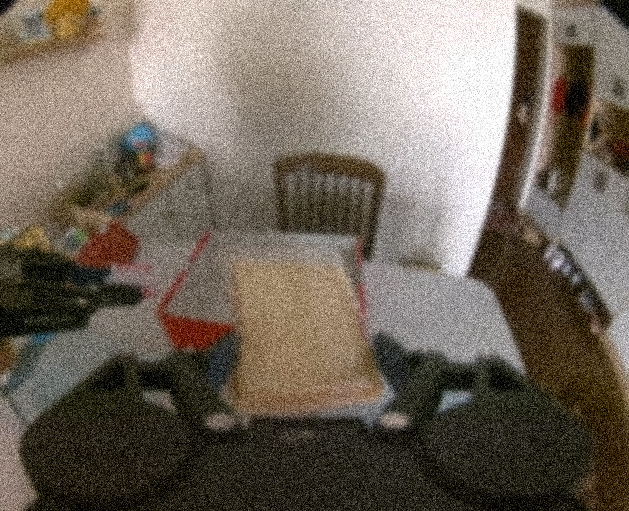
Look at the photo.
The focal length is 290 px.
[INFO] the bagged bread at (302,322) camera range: 14.2 cm
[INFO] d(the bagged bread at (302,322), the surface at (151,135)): 130.3 cm
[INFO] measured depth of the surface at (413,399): 6.4 cm
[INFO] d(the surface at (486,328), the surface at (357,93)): 92.0 cm
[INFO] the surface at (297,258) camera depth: 17.7 cm
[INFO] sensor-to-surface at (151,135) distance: 106.5 cm
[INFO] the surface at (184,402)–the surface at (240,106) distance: 122.3 cm
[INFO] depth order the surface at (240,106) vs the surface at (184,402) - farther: the surface at (240,106)
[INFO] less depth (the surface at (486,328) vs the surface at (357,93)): the surface at (486,328)
